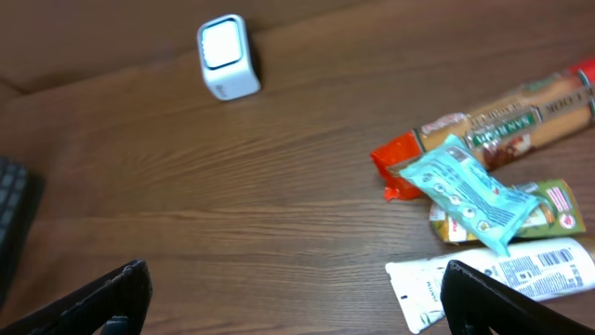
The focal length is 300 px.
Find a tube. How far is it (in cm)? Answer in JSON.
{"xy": [548, 269], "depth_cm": 28.5}
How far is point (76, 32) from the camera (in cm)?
66.9
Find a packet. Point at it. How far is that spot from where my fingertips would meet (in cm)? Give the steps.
Where the fingertips would meet: at (294, 277), depth: about 9.5 cm
Packet: at (490, 208), depth: about 30.5 cm
Ahead = object depth - fingertip depth = 30.5 - 9.5 = 21.0 cm
Right of the fingertips: about 19.9 cm
Down from the fingertips: about 0.9 cm
Distance = sqrt(ahead^2 + right^2 + down^2) = sqrt(21.0^2 + 19.9^2 + 0.9^2) = 28.9 cm
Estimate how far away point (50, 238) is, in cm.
60.5
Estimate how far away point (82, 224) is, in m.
0.588
